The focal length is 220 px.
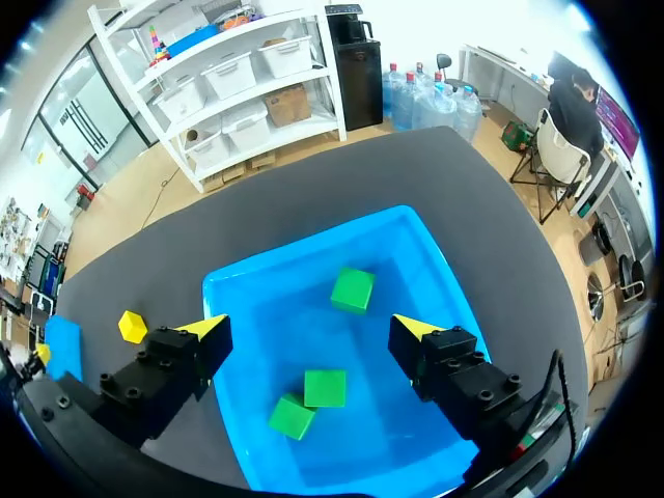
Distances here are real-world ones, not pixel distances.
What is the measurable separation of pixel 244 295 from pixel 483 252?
24.8 cm

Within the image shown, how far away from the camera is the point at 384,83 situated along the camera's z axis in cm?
122.8

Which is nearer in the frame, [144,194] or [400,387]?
[400,387]

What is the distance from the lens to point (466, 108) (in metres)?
0.922

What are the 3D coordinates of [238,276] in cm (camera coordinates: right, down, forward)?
(-5.8, 2.4, 14.9)

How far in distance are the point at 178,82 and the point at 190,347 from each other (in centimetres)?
171.9

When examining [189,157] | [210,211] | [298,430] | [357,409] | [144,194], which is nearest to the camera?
[298,430]

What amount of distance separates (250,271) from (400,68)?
186.6 centimetres

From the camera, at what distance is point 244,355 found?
0.161 meters

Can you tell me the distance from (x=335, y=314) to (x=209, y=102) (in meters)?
1.456

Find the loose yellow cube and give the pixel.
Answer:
(131, 325)

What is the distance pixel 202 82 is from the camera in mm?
950

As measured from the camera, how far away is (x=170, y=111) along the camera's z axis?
91.8 centimetres

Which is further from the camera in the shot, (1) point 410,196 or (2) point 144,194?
(2) point 144,194

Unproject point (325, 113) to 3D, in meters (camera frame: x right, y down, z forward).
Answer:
(0.043, -0.946, 1.412)

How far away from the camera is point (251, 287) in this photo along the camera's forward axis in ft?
0.554

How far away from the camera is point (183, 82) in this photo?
86.4cm

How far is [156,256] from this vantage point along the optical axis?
271 millimetres
